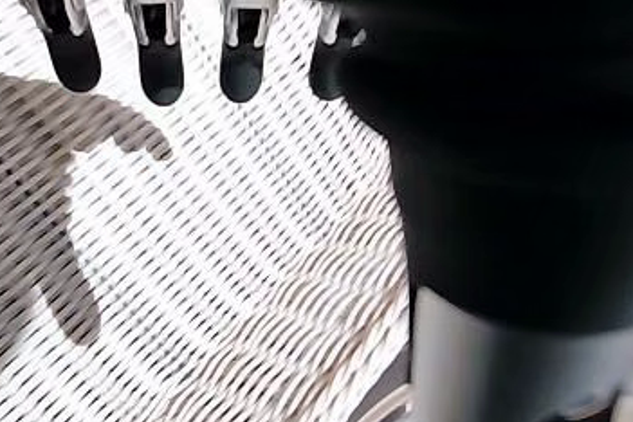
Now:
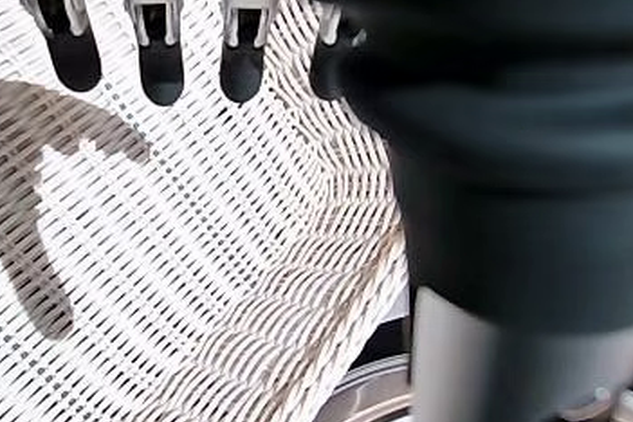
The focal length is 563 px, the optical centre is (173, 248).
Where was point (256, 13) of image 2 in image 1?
on the gripper
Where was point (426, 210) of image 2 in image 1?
on the gripper
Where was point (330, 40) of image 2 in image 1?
on the gripper
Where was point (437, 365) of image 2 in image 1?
on the gripper
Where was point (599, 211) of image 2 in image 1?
on the gripper
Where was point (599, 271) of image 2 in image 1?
on the gripper
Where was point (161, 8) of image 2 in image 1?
on the gripper
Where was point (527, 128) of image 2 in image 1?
on the gripper
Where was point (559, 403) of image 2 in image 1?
on the gripper
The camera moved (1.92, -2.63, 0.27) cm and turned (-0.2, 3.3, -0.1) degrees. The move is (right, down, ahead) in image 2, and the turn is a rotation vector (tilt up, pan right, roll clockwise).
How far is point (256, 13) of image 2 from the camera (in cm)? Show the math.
Match in image 1: it moves with the camera, so can't triangulate
Estimated depth ≈ 13.8 cm
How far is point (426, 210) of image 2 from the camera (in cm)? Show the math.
Match in image 1: it moves with the camera, so can't triangulate
Estimated depth ≈ 6.5 cm
